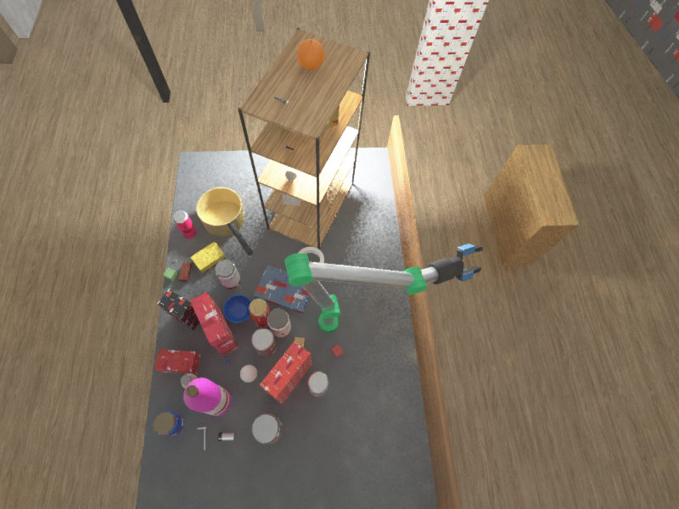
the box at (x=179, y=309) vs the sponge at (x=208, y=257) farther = the sponge
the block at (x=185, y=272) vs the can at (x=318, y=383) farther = the block
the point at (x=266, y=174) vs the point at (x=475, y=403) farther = the point at (x=475, y=403)
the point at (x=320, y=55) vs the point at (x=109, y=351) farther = the point at (x=109, y=351)
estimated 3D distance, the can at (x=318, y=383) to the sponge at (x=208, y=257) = 64 cm
